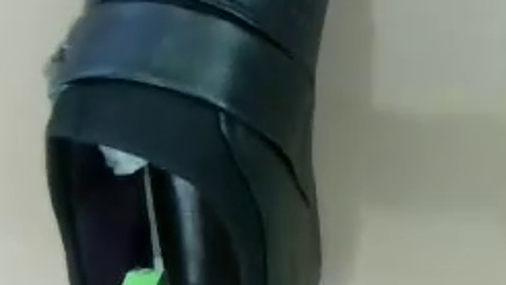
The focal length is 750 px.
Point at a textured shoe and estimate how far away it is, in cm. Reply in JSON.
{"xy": [184, 69], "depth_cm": 17.9}
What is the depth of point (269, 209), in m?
0.19
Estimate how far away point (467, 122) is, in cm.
25.8
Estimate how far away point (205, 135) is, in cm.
17.8
